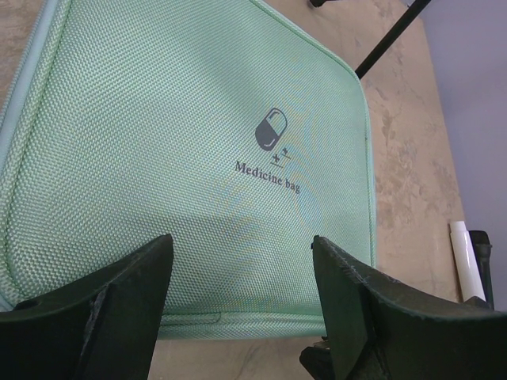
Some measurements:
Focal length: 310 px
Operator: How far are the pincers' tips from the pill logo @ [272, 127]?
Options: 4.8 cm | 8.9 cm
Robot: 8.9 cm
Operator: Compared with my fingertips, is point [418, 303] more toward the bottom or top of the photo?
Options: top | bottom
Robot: bottom
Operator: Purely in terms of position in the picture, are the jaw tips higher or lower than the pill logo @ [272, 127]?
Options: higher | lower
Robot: lower
